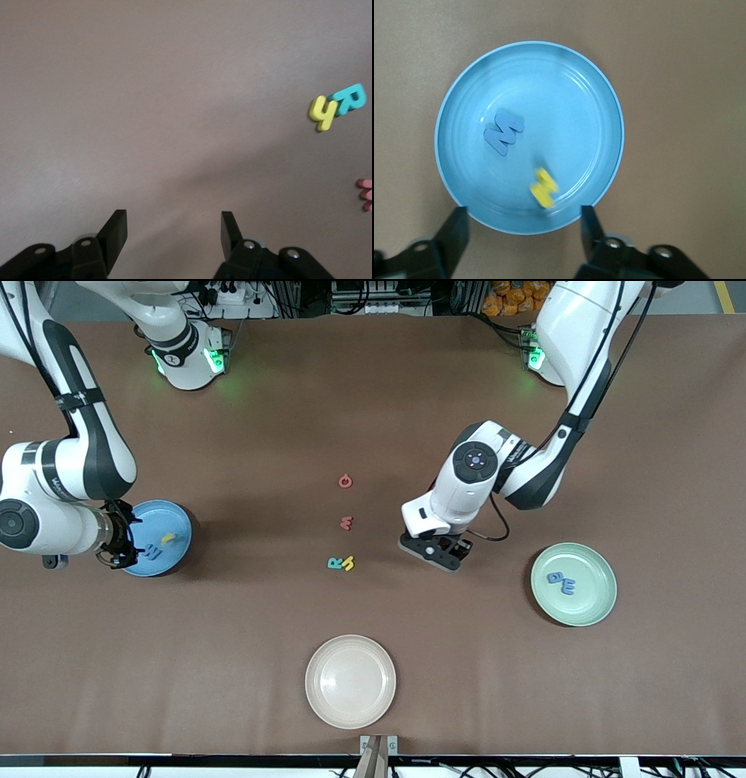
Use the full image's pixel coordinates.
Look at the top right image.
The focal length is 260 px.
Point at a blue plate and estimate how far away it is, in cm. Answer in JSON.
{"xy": [581, 112], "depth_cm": 29.5}
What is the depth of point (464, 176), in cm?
26.3
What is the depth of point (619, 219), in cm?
32.6
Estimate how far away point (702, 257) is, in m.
0.371
